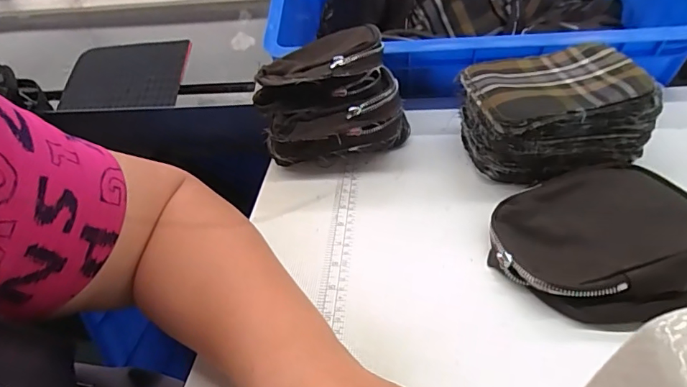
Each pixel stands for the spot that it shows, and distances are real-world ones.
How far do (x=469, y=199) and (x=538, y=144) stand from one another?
0.078m

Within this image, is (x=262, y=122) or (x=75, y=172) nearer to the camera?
(x=75, y=172)

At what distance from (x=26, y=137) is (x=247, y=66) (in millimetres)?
606

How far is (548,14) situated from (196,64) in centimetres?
59.4

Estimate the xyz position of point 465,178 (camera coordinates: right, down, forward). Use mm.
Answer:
(121, -15, 469)

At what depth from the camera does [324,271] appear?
0.382m

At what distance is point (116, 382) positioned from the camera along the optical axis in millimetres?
453

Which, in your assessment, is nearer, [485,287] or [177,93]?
[485,287]

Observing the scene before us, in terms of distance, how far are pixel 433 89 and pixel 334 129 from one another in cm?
20.3

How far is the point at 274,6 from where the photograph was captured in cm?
62.4

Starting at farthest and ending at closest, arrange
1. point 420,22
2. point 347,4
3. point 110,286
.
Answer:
point 347,4 > point 420,22 > point 110,286

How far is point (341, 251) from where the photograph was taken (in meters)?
0.400

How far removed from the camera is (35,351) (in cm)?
26.8

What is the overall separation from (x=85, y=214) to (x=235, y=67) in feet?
1.979

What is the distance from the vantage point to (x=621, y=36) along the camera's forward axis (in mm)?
548

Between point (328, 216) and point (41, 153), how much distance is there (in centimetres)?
23.7

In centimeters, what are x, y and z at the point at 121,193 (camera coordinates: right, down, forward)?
(-14.9, 0.0, 31.6)

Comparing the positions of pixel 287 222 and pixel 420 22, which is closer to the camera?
pixel 287 222

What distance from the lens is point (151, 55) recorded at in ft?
2.979

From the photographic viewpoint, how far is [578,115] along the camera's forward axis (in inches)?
15.67

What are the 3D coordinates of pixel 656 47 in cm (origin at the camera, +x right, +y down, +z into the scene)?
(36.2, -16.9, 54.4)

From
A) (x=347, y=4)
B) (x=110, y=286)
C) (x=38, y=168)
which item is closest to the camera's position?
(x=38, y=168)

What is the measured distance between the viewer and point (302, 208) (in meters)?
0.451
